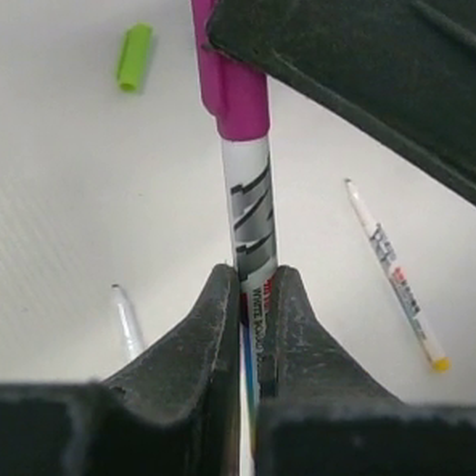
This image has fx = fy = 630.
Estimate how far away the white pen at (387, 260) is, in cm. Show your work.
True span ≈ 13.1 cm
Endpoints: (346, 179), (444, 371)
Apparent span = √((444 - 346)² + (371 - 179)²) = 216 px
Distance from the camera = focal length · true span / apparent span = 630 · 13.1 / 216 = 38.2 cm
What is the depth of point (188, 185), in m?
0.35
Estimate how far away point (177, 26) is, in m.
0.39
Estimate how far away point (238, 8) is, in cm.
10.8
